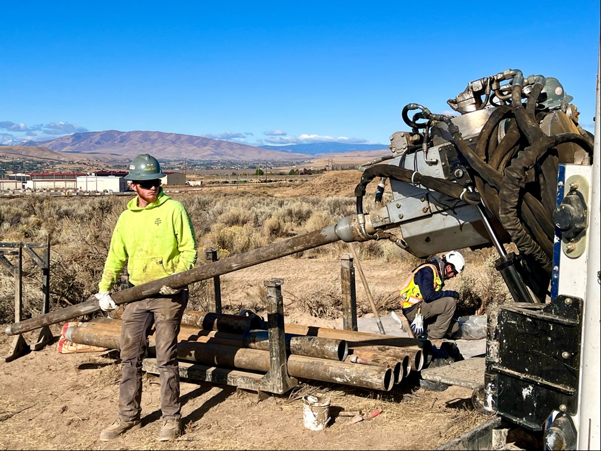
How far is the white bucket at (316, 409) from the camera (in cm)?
490.6
